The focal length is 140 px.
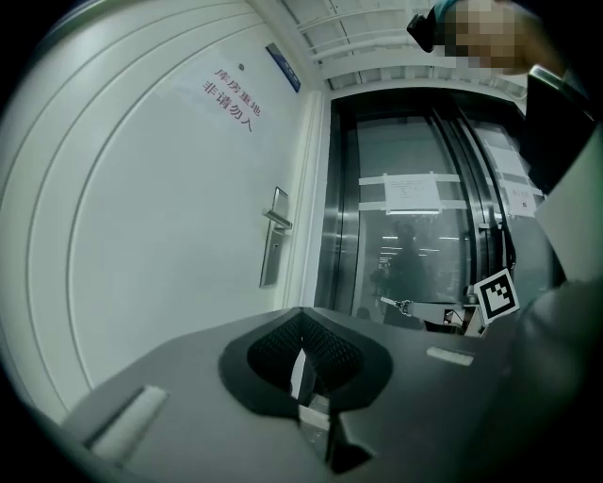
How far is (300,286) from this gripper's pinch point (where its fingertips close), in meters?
0.431

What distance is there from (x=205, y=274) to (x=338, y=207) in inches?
28.45

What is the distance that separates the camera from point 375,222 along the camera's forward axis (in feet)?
2.514

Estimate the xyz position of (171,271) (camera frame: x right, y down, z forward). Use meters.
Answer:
(-0.238, 0.058, 0.203)

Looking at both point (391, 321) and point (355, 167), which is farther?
point (355, 167)

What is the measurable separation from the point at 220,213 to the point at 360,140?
1129 millimetres

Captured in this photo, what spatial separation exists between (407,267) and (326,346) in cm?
79.5

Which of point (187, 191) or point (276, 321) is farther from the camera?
point (187, 191)

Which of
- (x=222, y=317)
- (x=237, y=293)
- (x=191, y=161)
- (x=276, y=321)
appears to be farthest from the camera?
(x=237, y=293)

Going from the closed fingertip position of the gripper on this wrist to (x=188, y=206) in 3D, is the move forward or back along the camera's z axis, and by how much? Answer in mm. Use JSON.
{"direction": "forward", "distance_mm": 120}

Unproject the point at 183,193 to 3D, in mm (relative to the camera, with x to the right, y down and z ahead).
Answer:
(-224, -87, 217)

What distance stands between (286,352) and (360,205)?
2.894 feet

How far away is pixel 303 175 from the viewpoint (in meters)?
0.555

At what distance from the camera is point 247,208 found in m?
0.361

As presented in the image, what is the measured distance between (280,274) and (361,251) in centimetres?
51.3

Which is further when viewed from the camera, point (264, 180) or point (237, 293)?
point (264, 180)

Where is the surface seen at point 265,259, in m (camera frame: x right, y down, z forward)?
(-0.110, 0.063, 0.425)

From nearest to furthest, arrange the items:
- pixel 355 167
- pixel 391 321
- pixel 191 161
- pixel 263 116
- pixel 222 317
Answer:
1. pixel 191 161
2. pixel 222 317
3. pixel 263 116
4. pixel 391 321
5. pixel 355 167

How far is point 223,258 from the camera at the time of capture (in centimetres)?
30.6

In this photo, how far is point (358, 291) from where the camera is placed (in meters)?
0.737

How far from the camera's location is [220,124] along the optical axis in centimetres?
25.4

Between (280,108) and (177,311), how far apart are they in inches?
27.83

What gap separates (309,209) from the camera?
56.8 centimetres

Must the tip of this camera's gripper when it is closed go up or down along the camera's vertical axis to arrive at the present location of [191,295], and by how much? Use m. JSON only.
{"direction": "down", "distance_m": 0.061}

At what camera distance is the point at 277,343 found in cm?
7.6

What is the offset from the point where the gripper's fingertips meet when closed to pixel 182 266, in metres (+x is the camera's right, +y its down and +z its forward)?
(-0.235, -0.002, 0.112)

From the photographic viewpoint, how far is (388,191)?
0.756 metres
